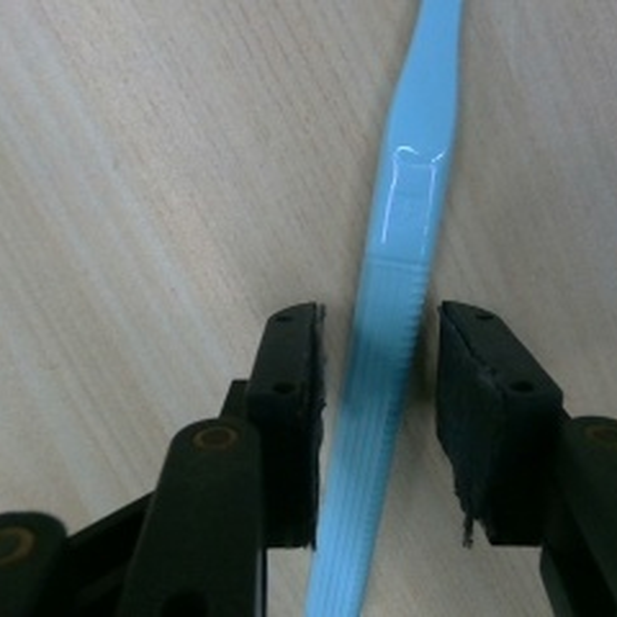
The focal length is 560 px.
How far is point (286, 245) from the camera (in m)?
0.106
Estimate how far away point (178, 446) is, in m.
0.065
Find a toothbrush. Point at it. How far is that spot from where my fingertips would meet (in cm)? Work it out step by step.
Where the fingertips would meet: at (387, 340), depth ≈ 11.2 cm
Toothbrush: at (417, 142), depth ≈ 9.5 cm
Ahead = object depth - fingertip depth = 9.5 - 11.2 = -1.7 cm
Right of the fingertips ≈ 0.4 cm
Down from the fingertips ≈ -3.5 cm
Straight-line distance = sqrt(ahead^2 + right^2 + down^2) = sqrt((-1.7)^2 + 0.4^2 + (-3.5)^2) = 3.9 cm
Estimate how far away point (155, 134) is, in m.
0.103
